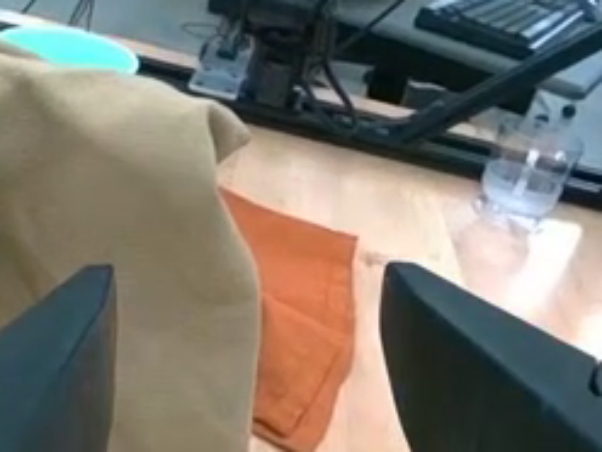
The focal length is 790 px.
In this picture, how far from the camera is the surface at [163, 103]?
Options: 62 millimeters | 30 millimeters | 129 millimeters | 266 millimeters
266 millimeters
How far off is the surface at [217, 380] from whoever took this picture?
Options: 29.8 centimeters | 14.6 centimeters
29.8 centimeters
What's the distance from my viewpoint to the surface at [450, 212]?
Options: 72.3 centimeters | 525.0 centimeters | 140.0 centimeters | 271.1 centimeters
72.3 centimeters
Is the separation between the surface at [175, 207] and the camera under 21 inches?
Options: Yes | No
Yes
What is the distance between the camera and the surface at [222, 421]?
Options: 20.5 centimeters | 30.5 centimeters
30.5 centimeters
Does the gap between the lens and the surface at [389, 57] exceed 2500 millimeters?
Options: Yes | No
No
